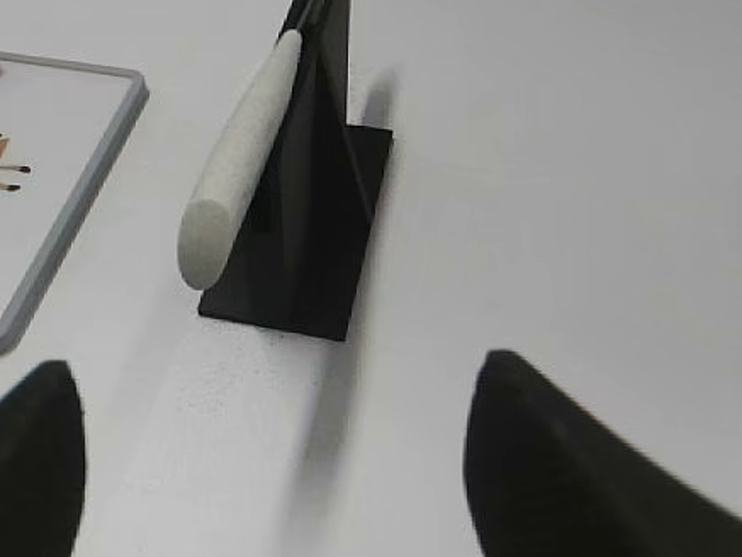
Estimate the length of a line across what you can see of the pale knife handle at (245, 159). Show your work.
True size ≈ 1.8 cm
Opposite edges: (215, 147), (262, 166)
Size in pixels = √((262 − 215)² + (166 − 147)²) = 51 px
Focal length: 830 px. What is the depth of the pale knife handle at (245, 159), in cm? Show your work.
Distance = focal length × true size ÷ size in pixels = 830 × 1.8 ÷ 51 = 29.3 cm
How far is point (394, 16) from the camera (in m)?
0.592
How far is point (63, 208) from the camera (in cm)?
47.7
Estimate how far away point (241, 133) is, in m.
0.307
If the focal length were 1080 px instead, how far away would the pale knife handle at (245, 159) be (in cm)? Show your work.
Distance = focal length × true size ÷ size in pixels = 1080 × 1.8 ÷ 51 = 38.1 cm
